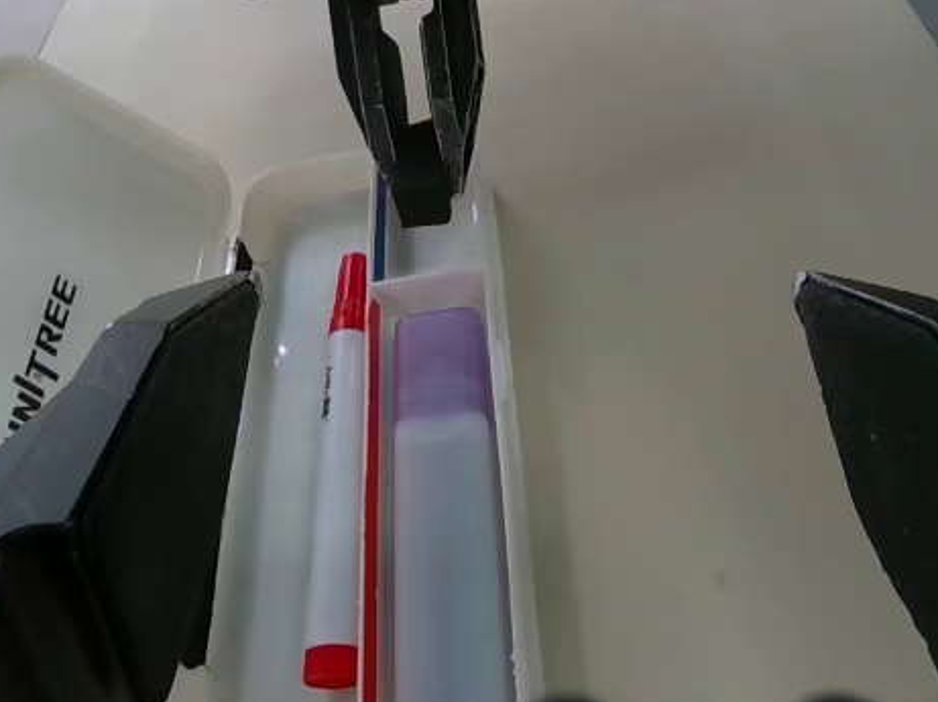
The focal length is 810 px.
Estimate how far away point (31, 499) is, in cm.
6.1
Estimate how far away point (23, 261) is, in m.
0.21
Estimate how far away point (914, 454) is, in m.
0.08
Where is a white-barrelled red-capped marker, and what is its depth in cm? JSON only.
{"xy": [330, 666], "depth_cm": 18.4}
